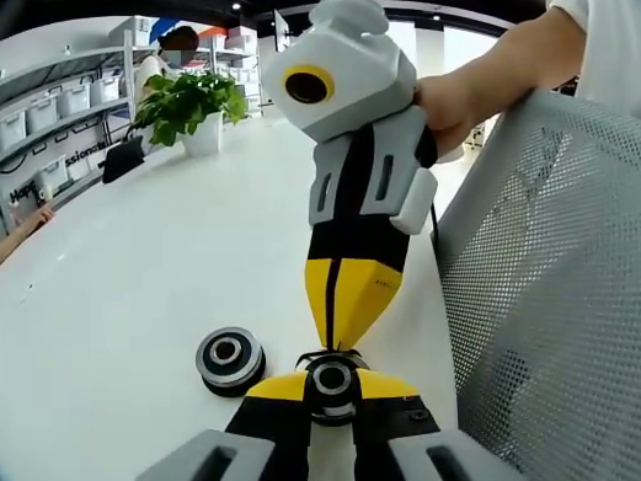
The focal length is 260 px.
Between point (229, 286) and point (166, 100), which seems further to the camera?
point (166, 100)

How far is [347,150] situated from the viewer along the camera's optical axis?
152mm

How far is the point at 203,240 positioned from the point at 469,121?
296 millimetres

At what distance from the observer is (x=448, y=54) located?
3900mm

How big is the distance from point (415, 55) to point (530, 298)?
5.770 meters

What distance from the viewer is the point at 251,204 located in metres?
0.356

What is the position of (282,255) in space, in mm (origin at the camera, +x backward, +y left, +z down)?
(-248, 37, 14)

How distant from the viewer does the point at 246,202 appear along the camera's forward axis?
0.366 meters

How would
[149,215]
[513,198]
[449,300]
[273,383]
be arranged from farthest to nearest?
[149,215]
[449,300]
[513,198]
[273,383]

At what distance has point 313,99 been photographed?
126 mm

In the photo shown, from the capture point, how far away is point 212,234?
0.972 feet

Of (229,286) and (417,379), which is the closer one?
(417,379)

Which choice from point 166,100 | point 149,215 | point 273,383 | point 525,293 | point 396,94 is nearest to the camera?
point 273,383

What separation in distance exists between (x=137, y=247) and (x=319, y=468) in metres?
0.331

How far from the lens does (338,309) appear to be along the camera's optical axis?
0.121 meters

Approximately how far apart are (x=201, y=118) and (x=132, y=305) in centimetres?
63.1

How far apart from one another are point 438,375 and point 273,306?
12.7 centimetres

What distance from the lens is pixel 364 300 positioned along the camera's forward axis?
4.58 inches

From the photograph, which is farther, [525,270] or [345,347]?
[525,270]

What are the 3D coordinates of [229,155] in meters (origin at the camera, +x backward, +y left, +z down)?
(-0.653, 0.249, -0.231)

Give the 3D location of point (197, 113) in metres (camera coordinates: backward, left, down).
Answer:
(-0.627, 0.359, -0.365)

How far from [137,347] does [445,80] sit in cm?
31.6

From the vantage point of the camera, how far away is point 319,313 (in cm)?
13.0
